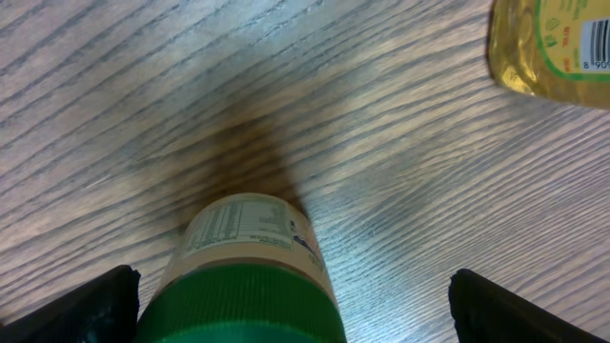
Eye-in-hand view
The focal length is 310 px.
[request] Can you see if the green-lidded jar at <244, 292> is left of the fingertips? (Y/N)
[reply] Y
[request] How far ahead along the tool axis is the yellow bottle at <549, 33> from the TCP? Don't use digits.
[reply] six centimetres
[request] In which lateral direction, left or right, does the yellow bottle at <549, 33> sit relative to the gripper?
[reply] right
